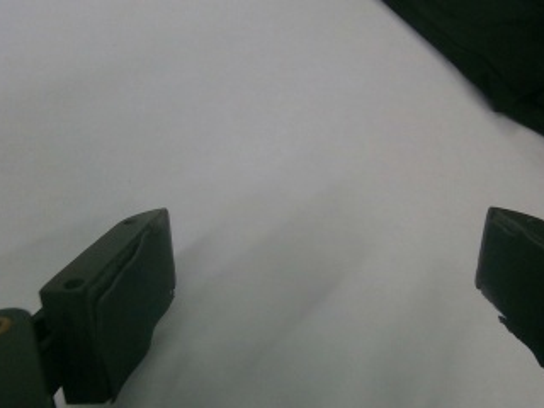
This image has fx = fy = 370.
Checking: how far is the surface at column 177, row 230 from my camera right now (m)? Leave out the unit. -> 0.124
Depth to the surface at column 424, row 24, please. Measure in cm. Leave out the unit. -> 21.7
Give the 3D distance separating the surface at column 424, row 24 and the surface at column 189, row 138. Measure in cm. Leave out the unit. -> 16.7
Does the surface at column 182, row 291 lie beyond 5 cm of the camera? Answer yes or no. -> Yes.
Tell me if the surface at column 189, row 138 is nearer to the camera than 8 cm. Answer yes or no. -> No.
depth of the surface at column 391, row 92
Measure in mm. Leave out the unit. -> 185
